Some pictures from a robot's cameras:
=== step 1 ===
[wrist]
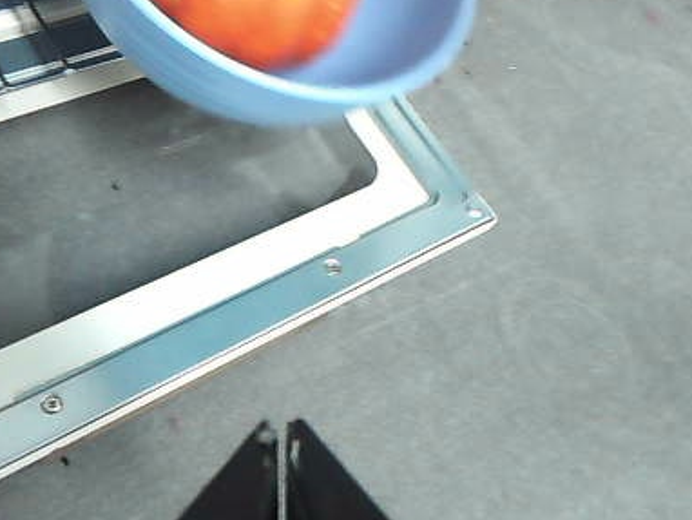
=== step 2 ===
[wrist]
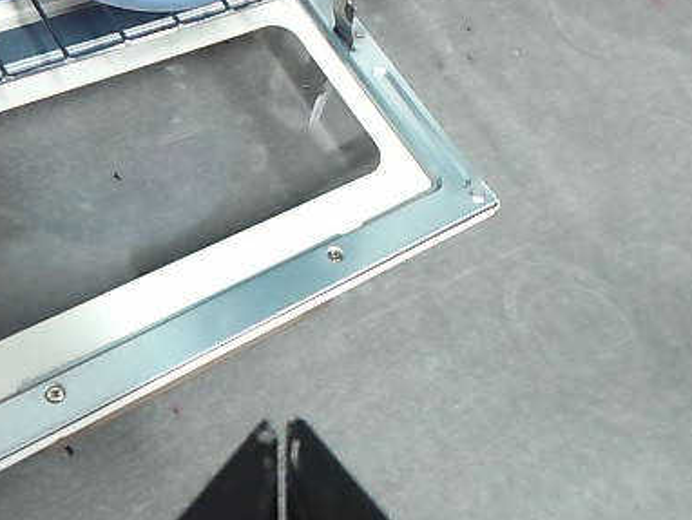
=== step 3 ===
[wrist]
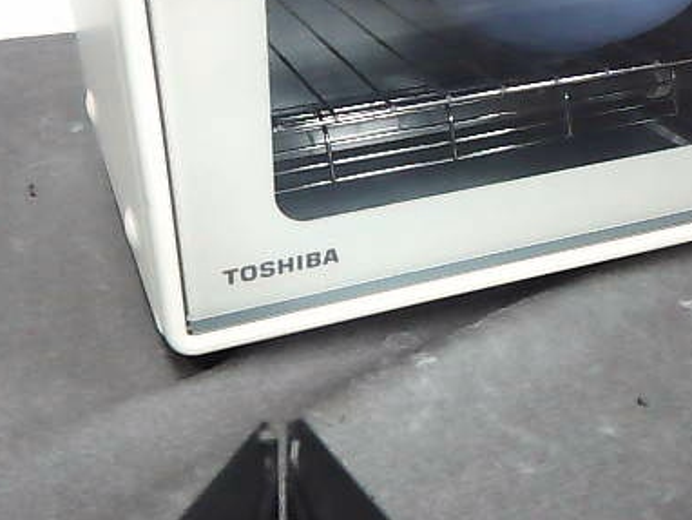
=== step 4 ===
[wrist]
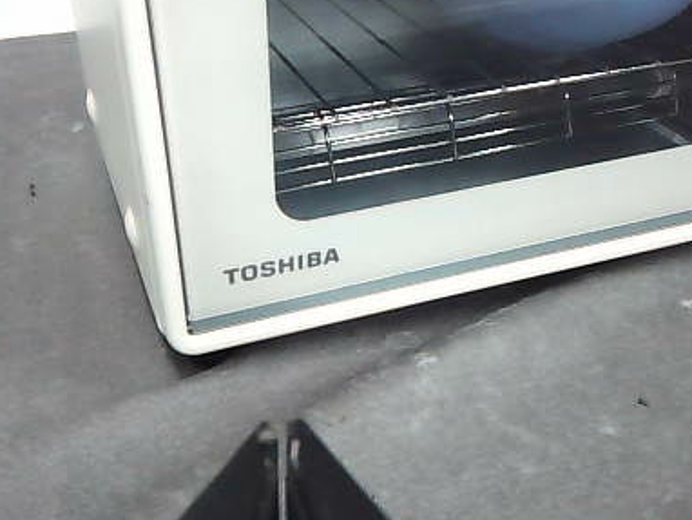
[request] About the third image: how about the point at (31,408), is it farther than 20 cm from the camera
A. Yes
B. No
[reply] A
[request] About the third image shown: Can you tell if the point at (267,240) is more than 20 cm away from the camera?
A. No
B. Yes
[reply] B
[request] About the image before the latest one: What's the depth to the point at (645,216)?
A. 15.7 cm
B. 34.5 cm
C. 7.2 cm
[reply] B
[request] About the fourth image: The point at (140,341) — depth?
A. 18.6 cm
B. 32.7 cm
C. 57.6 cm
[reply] B
